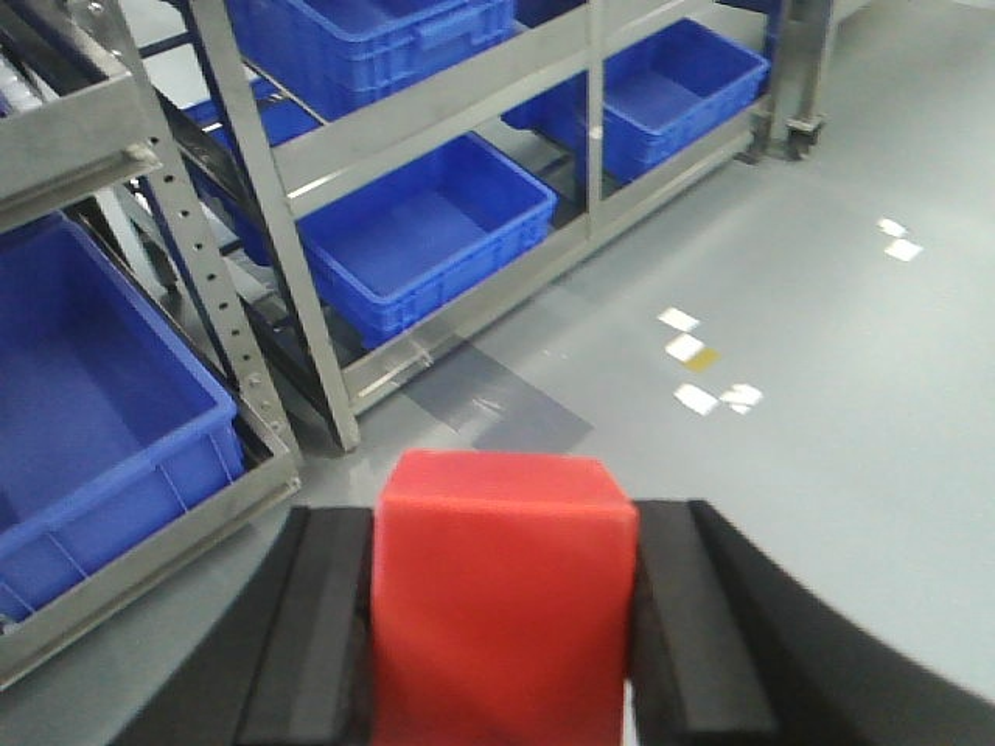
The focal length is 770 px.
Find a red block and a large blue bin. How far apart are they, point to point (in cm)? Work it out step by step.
Red block: pixel (506, 550), depth ≈ 9.7 cm
Large blue bin: pixel (118, 439), depth ≈ 117.5 cm
Difference across the image ≈ 58.2 cm
Depth difference = 117.5 - 9.7 = 107.8 cm
Distance = √(difference across the image² + depth difference²) = √(58.2² + 107.8²) = 122.5 cm
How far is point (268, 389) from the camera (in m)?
1.254
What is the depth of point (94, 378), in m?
1.288
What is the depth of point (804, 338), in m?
1.458
